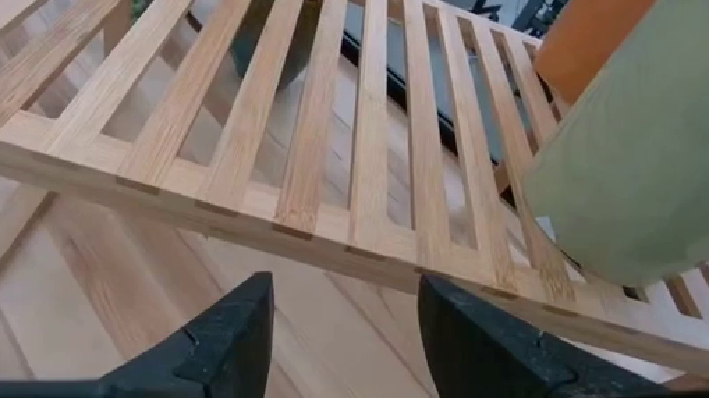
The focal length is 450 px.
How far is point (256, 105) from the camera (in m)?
0.199
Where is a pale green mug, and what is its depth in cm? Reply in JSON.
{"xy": [648, 157], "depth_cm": 16.3}
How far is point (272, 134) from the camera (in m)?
0.425
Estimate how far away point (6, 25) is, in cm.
18.5
